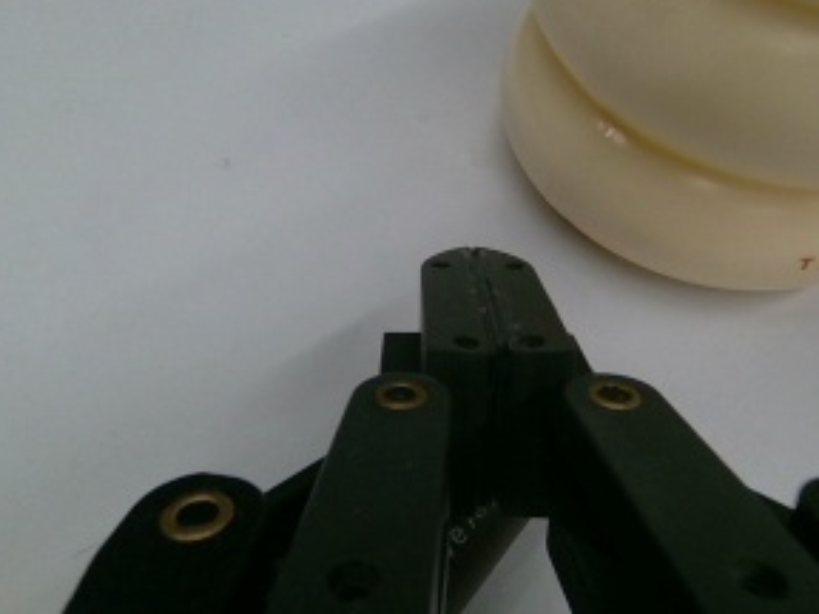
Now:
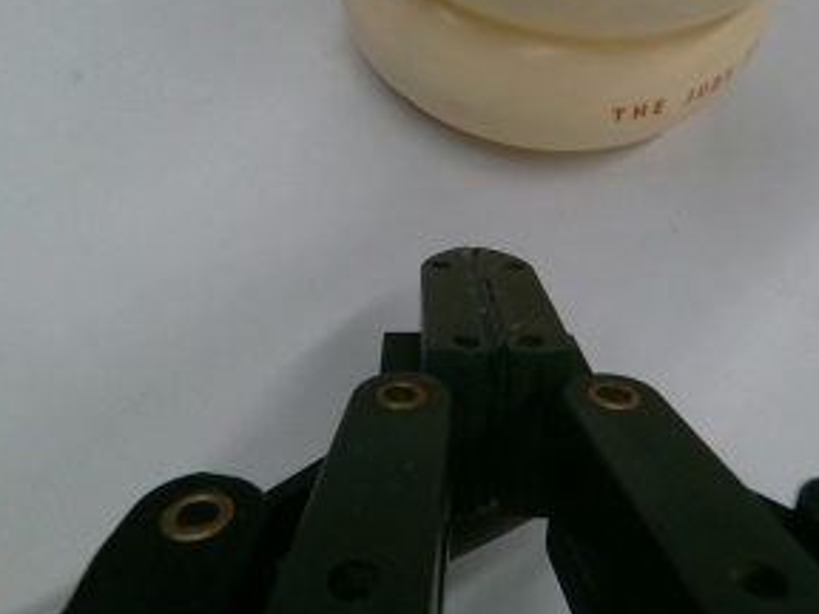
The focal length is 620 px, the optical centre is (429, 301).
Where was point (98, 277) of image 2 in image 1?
[243, 375]
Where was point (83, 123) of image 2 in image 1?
[232, 210]
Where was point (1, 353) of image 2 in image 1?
[141, 451]
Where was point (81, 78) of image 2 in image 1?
[231, 163]
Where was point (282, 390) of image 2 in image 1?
hidden
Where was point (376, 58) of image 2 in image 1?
[539, 173]
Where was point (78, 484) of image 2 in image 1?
hidden
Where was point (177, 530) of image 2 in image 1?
on the gripper
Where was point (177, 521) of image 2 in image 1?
on the gripper
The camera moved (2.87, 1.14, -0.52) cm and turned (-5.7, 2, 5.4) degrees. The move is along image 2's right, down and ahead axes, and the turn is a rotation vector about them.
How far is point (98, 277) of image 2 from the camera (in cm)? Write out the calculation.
Same point in image 1: (243, 375)
Lens distortion: small
Without the rotation = (243, 375) rotated by (5.7, -2, -5.4) degrees = (226, 332)
Parallax in x = 226 − 98 = 128 px
Pixels from centre = 226 − 429 = -203 px
Depth = (focal length × move right − pixels from centre × move ahead) ÷ parallax = (620 × 2.87 − (-203) × (-0.52)) ÷ 128 = (1779.4 − 105.56) ÷ 128 = 1673.84 ÷ 128 = 13.1 cm
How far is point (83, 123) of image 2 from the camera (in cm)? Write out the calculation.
Same point in image 1: (232, 210)
Lens distortion: small
Without the rotation = (232, 210) rotated by (5.7, -2, -5.4) degrees = (193, 165)
Parallax in x = 193 − 83 = 110 px
Pixels from centre = 193 − 429 = -236 px
Depth = (focal length × move right − pixels from centre × move ahead) ÷ parallax = (620 × 2.87 − (-236) × (-0.52)) ÷ 110 = (1779.4 − 122.72) ÷ 110 = 1656.68 ÷ 110 = 15.1 cm
